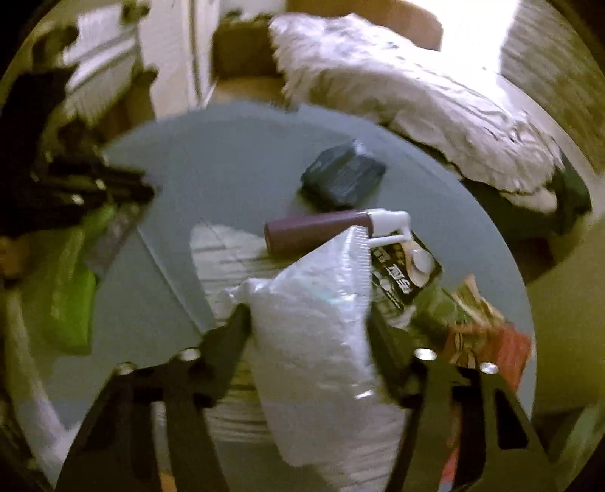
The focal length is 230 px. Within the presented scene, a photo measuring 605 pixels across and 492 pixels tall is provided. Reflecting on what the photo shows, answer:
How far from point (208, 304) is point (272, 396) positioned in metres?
0.070

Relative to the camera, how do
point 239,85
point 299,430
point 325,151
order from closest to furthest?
point 299,430 → point 325,151 → point 239,85

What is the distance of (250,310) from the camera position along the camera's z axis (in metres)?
0.110

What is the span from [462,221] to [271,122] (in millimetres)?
225

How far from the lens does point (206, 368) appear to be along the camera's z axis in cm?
6.9

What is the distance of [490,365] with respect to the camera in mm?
61

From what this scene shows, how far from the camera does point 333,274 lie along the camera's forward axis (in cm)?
10.7

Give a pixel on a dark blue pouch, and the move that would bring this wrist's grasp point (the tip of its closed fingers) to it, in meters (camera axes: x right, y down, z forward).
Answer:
(342, 180), offset (0.028, -0.091, 0.043)

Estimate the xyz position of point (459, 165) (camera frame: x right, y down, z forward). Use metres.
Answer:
(0.372, -0.206, 0.446)

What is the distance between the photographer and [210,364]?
0.070m

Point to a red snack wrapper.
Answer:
[488,333]

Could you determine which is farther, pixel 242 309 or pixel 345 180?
pixel 345 180

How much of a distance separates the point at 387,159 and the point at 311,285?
180 mm

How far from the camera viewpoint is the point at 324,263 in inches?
4.37

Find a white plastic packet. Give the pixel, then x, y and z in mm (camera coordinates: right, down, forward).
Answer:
[314, 360], at (4, 46, 92)

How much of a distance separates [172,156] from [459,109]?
1.160 m

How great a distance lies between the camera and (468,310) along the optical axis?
132 millimetres

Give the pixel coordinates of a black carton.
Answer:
[405, 273]

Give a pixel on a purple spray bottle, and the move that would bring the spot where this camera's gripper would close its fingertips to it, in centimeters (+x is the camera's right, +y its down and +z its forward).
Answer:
[318,231], offset (0.8, -5.0, 1.9)

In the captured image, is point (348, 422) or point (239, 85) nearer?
point (348, 422)

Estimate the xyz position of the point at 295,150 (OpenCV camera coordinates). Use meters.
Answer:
(-0.008, -0.097, 0.210)

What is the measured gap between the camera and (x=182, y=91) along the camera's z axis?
2.876 feet
